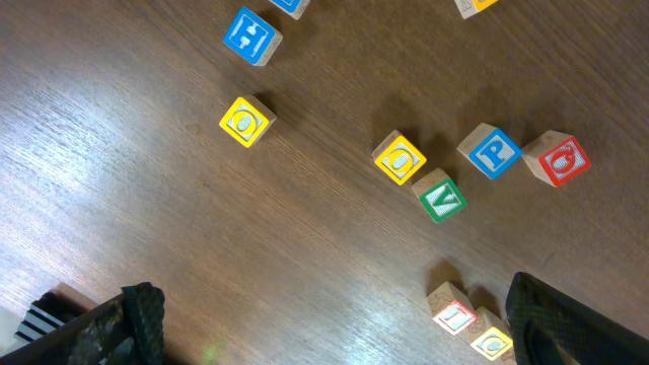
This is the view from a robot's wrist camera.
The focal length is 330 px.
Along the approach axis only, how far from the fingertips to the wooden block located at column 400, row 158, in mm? Around 173 millimetres
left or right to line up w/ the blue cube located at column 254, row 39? Left
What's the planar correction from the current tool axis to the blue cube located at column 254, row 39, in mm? 52 millimetres left, then 61 millimetres up
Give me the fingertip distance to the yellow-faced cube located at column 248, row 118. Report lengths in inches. Around 7.7 inches
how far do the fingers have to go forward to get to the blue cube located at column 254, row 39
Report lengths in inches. Around 7.6 inches
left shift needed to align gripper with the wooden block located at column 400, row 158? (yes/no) No
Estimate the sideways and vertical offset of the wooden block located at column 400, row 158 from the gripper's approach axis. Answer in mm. 60 millimetres right, then 26 millimetres down
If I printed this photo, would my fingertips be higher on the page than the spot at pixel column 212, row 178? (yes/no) No
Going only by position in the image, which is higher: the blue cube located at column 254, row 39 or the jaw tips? The blue cube located at column 254, row 39
